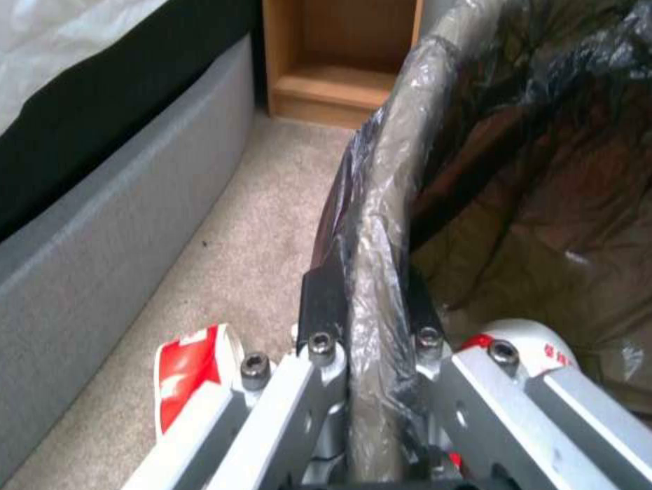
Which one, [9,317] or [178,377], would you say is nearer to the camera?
[9,317]

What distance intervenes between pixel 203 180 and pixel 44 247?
0.968 feet

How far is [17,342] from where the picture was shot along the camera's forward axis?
339 mm

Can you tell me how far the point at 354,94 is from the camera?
97.1 cm

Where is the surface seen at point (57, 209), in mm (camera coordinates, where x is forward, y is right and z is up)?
(373, -296, 29)

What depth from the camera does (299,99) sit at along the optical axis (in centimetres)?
97.4

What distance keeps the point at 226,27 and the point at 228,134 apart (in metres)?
0.18

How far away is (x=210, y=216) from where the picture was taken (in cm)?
66.0

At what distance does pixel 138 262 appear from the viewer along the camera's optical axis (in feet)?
1.58

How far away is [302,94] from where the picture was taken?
96.3 cm

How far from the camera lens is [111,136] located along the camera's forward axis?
434 millimetres

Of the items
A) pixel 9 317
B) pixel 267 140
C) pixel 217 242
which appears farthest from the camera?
pixel 267 140

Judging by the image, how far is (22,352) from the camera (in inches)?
13.62

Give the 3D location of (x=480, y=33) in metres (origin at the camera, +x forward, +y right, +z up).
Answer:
(0.150, 0.068, 0.070)

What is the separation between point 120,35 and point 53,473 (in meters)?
0.38

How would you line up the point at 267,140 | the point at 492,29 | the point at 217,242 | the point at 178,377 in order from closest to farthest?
1. the point at 492,29
2. the point at 178,377
3. the point at 217,242
4. the point at 267,140

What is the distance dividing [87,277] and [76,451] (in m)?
0.15

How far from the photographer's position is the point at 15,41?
288mm

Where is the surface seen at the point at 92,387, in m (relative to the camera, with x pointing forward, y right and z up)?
(0.438, -0.302, -0.138)

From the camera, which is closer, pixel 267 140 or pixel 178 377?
pixel 178 377

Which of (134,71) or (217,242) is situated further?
(217,242)

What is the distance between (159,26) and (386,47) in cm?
80.3

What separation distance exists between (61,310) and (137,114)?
0.21 m
